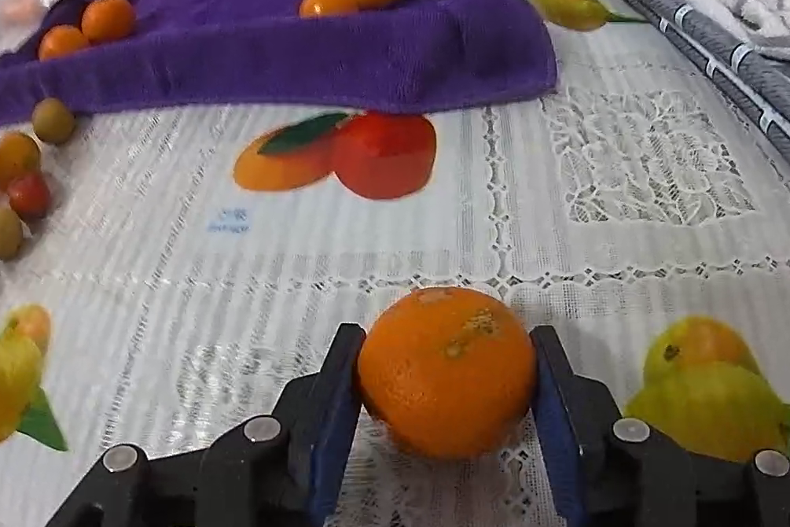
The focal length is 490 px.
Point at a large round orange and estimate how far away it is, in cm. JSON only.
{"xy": [446, 363], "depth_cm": 9.3}
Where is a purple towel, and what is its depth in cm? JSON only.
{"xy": [215, 1], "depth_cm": 29.8}
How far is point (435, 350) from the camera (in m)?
0.094
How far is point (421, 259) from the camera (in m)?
0.154
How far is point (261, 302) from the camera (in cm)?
14.5
